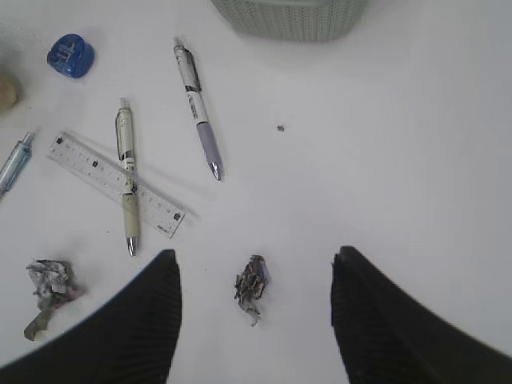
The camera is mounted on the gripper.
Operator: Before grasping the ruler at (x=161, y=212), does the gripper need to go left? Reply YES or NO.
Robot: YES
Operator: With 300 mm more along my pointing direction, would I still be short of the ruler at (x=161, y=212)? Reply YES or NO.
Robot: NO
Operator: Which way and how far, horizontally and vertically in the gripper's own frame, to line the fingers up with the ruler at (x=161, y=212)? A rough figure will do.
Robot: left: 8 cm, down: 9 cm
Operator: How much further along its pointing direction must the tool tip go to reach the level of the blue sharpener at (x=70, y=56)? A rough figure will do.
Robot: 30 cm
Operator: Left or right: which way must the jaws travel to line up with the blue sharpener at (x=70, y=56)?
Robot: left
